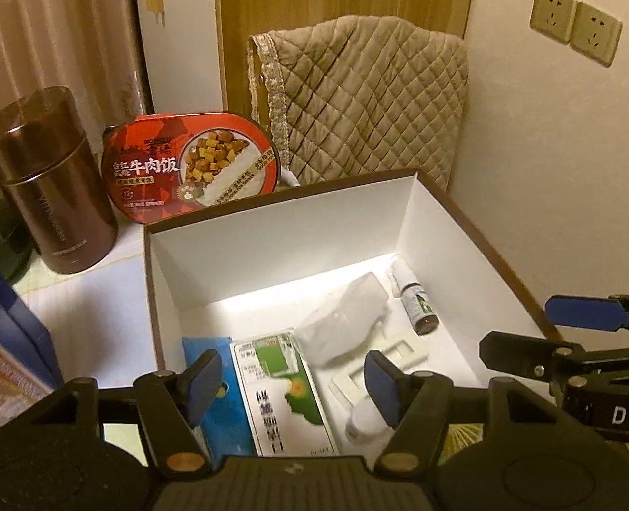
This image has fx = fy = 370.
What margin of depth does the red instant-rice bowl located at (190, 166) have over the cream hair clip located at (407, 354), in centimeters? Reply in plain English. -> My estimate is 8.7 centimeters.
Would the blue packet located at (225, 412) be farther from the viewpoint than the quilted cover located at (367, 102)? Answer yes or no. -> No.
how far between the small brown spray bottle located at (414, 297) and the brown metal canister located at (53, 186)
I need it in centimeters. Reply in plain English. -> About 37.3 centimeters.
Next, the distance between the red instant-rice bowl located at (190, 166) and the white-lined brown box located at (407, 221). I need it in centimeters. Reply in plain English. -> Around 23.9 centimeters, point to point.
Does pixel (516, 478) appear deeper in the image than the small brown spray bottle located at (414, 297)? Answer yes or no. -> No.
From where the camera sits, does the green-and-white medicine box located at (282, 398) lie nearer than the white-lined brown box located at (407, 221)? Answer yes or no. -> Yes.
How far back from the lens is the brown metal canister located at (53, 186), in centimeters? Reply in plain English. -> It's 29.4 centimeters away.
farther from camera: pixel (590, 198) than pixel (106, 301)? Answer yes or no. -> Yes.
